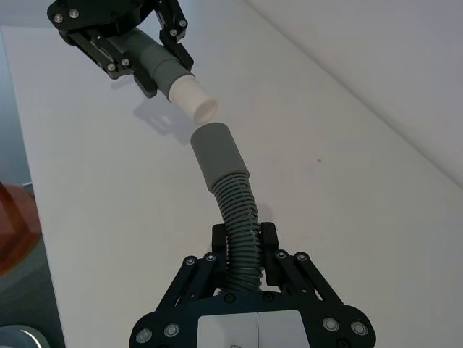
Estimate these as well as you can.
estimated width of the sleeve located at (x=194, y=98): 2 cm
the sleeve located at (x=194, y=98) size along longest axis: 3 cm
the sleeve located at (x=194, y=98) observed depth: 19 cm
